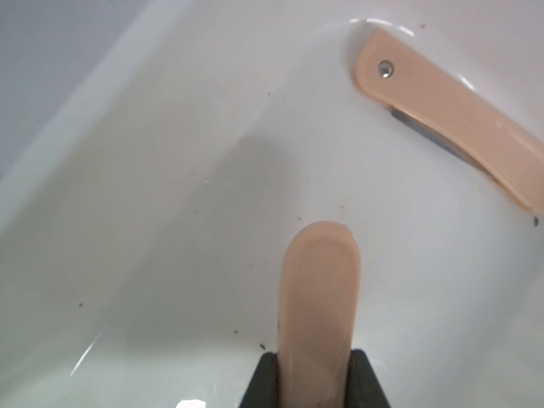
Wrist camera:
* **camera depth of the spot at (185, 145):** 10.9cm
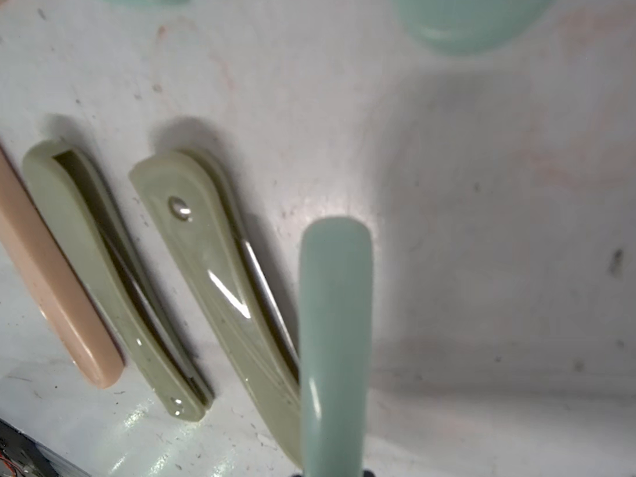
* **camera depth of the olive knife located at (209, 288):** 9.7cm
